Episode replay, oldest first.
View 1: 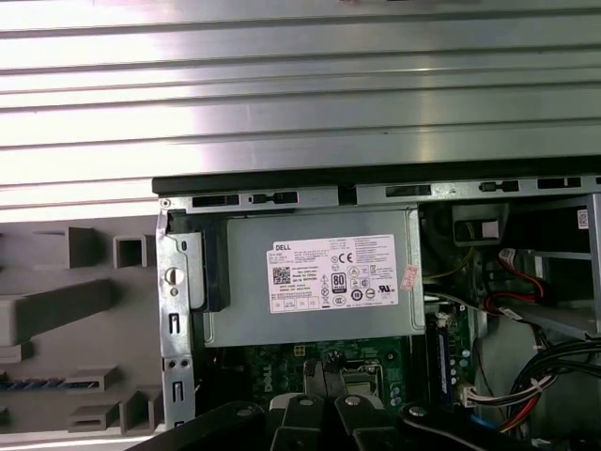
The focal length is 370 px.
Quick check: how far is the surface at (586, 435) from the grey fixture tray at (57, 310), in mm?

513

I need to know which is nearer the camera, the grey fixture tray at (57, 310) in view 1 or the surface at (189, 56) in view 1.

grey fixture tray at (57, 310) in view 1

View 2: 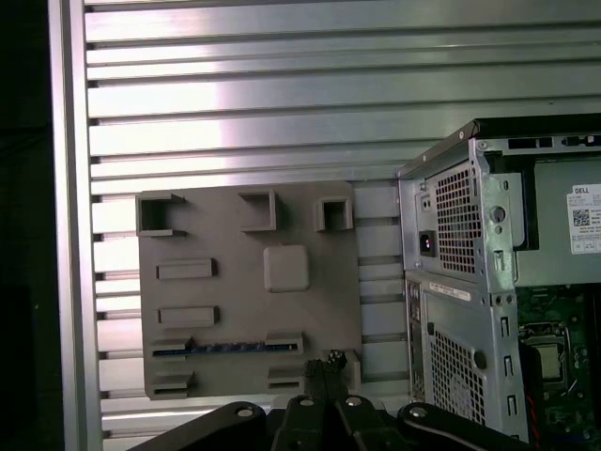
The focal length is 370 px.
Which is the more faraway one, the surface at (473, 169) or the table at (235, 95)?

table at (235, 95)

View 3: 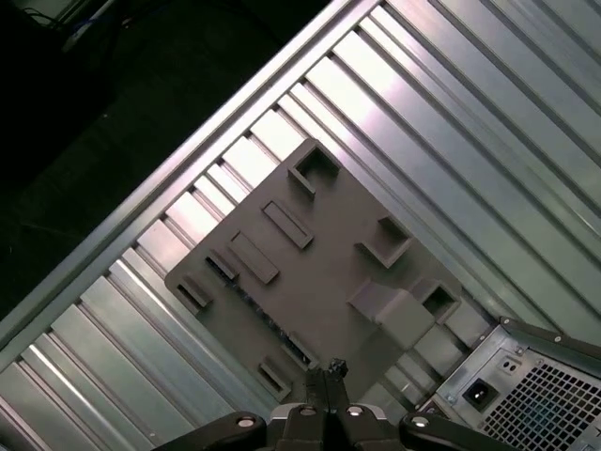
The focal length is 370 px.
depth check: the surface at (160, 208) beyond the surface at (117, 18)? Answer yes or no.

no

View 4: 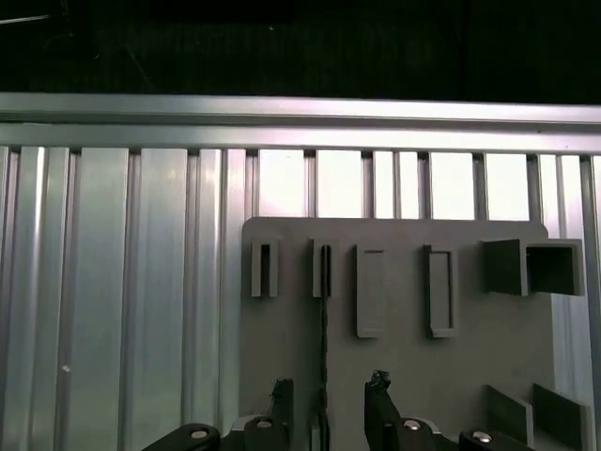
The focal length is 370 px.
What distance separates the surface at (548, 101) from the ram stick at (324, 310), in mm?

1250

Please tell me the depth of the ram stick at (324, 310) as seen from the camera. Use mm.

225

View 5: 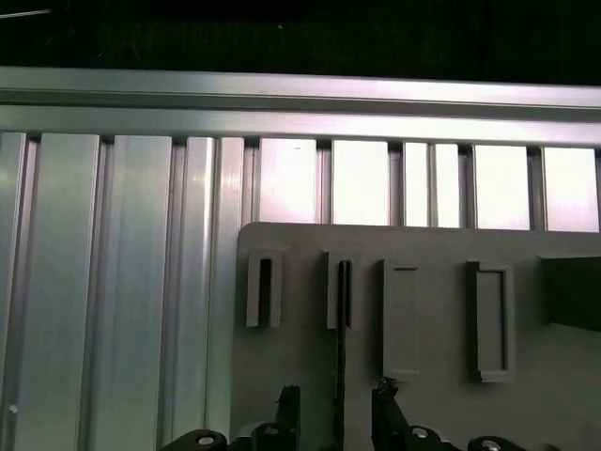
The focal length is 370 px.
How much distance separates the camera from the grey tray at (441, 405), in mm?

189

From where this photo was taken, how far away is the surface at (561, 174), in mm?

208

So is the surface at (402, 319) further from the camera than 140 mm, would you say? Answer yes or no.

yes

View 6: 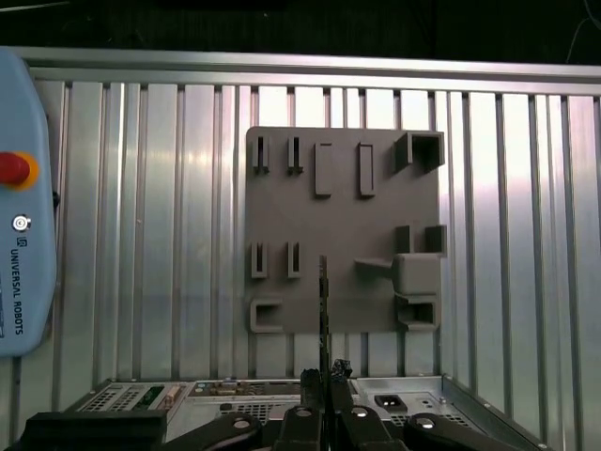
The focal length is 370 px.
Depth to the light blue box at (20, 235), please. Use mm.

346

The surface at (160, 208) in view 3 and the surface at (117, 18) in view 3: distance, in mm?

989

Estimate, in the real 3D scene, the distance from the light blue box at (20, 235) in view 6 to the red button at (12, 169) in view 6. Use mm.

61

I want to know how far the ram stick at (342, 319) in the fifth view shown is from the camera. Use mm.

173

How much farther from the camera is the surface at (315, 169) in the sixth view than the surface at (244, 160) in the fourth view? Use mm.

136

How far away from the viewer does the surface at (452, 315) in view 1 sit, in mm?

361

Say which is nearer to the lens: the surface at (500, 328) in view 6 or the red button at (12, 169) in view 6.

red button at (12, 169) in view 6

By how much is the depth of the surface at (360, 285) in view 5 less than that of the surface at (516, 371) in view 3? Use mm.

126

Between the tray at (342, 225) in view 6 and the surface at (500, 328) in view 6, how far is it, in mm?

207

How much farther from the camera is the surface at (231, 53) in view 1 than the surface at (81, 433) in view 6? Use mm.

146

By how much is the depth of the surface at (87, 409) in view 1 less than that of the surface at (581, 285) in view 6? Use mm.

55

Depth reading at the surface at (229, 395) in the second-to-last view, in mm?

190

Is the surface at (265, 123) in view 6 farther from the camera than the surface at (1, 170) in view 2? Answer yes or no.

no

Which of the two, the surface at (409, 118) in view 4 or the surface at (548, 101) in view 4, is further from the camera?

surface at (548, 101) in view 4

